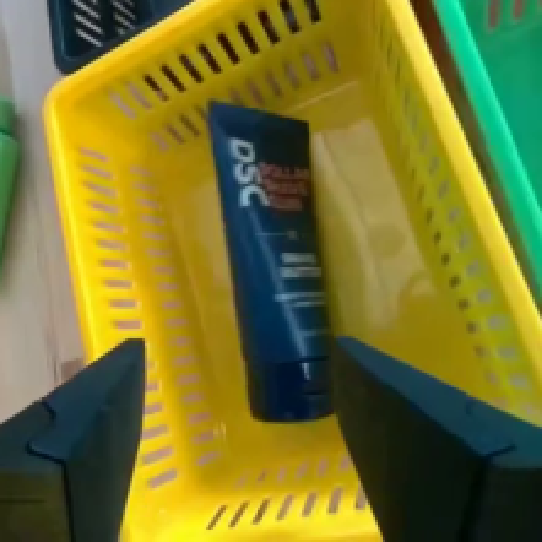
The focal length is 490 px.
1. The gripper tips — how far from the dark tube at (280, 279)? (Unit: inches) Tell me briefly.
roughly 1.9in
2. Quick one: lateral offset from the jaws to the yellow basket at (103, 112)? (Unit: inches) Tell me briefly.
Just about 1.8in left.
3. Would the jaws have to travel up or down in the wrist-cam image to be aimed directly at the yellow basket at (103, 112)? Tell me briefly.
Up.
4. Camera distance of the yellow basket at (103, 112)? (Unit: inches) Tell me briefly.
Its depth is about 6.7in.
